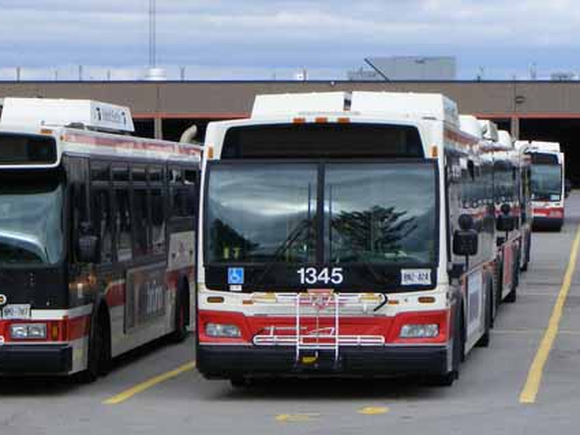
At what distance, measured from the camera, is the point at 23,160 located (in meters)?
15.8

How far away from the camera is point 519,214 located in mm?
31935

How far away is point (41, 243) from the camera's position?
15.7 m

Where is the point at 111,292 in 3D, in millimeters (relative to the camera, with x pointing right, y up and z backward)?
(-1781, -748, -17716)

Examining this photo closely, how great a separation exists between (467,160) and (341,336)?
3.80 m

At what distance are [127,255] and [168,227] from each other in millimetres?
2479

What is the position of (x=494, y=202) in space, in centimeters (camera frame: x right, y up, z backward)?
(277, 20, -2428)

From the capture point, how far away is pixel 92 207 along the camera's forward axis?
16947mm

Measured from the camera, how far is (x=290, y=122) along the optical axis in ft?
51.4

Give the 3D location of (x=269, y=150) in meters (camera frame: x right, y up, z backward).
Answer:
(-0.18, 0.59, -15.65)

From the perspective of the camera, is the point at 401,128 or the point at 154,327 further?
the point at 154,327

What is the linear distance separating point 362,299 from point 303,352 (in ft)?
2.24

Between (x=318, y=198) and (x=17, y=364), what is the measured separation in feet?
9.90

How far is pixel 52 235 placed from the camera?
619 inches

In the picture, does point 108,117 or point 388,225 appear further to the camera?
point 108,117

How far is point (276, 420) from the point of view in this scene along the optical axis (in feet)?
46.5

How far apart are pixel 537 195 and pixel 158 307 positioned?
36.5m

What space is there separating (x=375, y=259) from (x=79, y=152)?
3.13m

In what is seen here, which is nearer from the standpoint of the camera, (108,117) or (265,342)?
(265,342)

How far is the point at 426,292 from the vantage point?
15.3 metres

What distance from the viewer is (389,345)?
15271 mm
